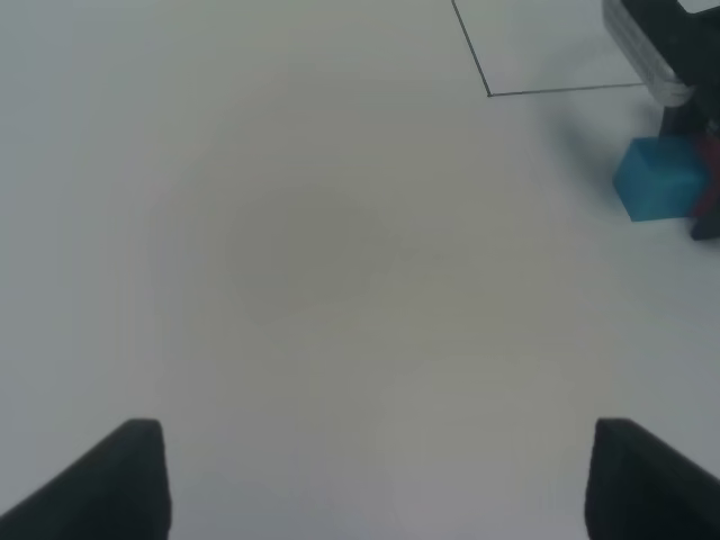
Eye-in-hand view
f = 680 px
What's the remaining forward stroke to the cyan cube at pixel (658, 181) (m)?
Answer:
0.321 meters
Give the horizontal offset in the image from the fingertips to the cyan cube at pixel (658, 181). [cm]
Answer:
right 18.4 centimeters
